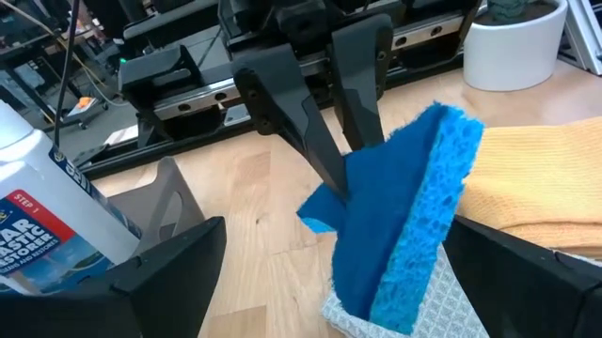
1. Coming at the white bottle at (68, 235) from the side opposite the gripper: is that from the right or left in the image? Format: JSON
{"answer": "left"}
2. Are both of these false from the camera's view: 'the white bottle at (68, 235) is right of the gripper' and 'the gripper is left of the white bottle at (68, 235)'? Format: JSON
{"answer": "yes"}
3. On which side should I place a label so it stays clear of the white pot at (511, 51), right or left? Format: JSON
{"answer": "left"}
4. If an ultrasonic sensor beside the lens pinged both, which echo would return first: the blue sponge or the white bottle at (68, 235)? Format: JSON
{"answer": "the blue sponge"}
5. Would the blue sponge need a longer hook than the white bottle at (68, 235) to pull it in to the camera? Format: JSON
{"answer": "no"}
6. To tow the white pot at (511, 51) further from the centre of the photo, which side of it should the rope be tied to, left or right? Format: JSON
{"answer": "right"}
